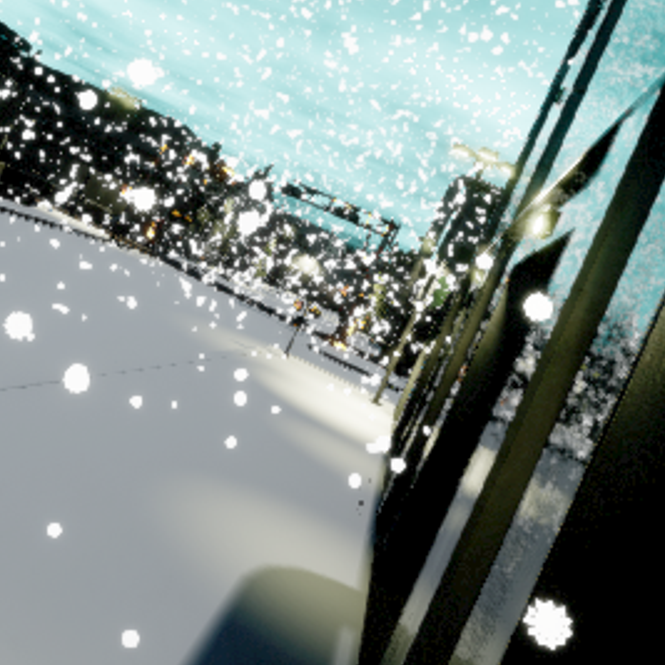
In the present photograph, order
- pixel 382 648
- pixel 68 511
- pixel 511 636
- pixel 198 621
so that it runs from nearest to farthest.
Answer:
pixel 511 636
pixel 198 621
pixel 68 511
pixel 382 648

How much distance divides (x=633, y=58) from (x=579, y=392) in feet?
18.1

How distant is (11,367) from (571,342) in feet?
31.3

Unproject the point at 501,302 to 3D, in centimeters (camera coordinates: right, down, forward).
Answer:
(231, -51, 1192)

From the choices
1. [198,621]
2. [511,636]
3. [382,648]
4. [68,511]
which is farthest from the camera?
[382,648]

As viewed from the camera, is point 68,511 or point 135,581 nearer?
point 135,581

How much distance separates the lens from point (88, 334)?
17.7 m

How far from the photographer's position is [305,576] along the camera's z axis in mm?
9236

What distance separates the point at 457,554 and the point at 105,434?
21.0 feet

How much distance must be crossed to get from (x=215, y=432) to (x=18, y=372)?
3477mm

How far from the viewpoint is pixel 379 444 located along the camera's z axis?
4.68m

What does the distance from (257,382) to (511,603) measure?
57.2 ft

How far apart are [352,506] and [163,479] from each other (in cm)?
435

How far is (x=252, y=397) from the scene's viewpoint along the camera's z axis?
1881cm

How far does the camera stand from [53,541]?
677 centimetres

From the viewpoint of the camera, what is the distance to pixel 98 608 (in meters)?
6.17

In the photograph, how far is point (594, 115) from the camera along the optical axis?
1022cm

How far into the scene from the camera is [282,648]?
7.25m

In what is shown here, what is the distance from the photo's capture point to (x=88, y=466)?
350 inches

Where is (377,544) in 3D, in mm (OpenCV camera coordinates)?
(542, 2983, 12545)

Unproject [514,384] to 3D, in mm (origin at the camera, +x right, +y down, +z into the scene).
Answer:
(1141, 295, 5609)

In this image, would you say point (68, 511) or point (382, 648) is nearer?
point (68, 511)
